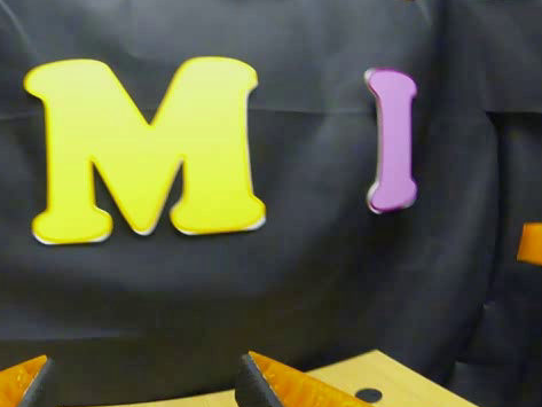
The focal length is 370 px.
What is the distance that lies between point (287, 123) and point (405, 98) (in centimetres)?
30.6

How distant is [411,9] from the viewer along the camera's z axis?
2.392 feet

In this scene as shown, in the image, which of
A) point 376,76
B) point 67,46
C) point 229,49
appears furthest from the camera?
point 376,76

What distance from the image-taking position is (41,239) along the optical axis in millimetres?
386

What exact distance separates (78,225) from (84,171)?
0.08 m

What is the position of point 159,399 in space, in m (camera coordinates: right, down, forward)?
(-0.156, 0.361, 0.495)

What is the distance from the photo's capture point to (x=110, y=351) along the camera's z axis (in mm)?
443

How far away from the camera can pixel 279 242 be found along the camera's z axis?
562 mm

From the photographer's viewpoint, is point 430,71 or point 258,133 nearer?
point 258,133

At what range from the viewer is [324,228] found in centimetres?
60.8

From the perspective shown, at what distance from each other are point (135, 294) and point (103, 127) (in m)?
0.26

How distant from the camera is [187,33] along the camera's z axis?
0.46 meters

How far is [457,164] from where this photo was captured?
2.428 ft

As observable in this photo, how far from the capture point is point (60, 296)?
1.320ft

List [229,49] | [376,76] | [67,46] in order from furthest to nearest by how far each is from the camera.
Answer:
[376,76] > [229,49] > [67,46]

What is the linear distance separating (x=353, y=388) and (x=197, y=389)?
269 mm

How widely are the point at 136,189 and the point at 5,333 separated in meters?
0.30

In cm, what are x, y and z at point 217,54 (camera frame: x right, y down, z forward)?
(-6.4, -24.3, 48.7)

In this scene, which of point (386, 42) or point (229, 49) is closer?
point (229, 49)

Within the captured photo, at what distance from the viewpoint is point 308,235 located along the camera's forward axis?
59.1 centimetres

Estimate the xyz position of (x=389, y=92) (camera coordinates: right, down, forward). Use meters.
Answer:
(0.242, -0.237, 0.662)

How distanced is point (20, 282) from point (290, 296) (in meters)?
0.41

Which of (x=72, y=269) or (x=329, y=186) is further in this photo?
(x=329, y=186)
